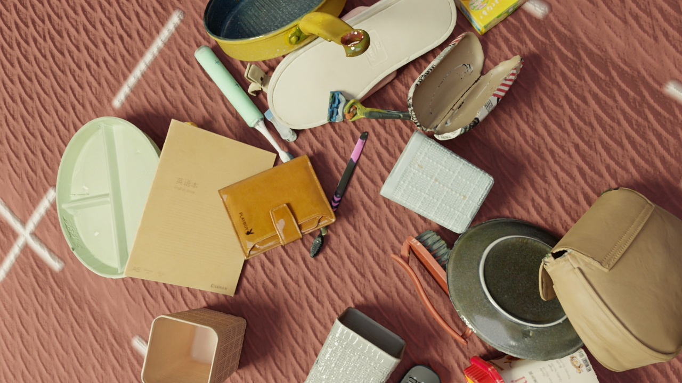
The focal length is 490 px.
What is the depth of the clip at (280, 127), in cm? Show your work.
Edge pixels: (264, 112), (294, 140)
Actual span parallel to the image plane ≈ 5.8 cm
Apparent span = sqrt((294 - 264)^2 + (140 - 112)^2) = 41 px
Distance from the camera = focal length * actual span / apparent span = 490 * 5.8 / 41 = 69.3 cm
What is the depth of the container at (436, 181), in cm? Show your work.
Edge pixels: (396, 162), (479, 209)
Actual span parallel to the image plane ≈ 11.9 cm
Apparent span = sqrt((479 - 396)^2 + (209 - 162)^2) = 95 px
Distance from the camera = focal length * actual span / apparent span = 490 * 11.9 / 95 = 61.4 cm
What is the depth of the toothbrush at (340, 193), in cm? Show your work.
Edge pixels: (365, 132), (312, 257)
Actual span parallel to the image plane ≈ 18.8 cm
Apparent span = sqrt((365 - 312)^2 + (257 - 132)^2) = 136 px
Distance from the camera = focal length * actual span / apparent span = 490 * 18.8 / 136 = 67.7 cm
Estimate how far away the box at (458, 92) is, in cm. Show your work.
Edge pixels: (517, 55), (443, 139)
Actual span parallel to the image plane ≈ 13.7 cm
Apparent span = sqrt((517 - 443)^2 + (139 - 55)^2) = 112 px
Distance from the camera = focal length * actual span / apparent span = 490 * 13.7 / 112 = 59.9 cm
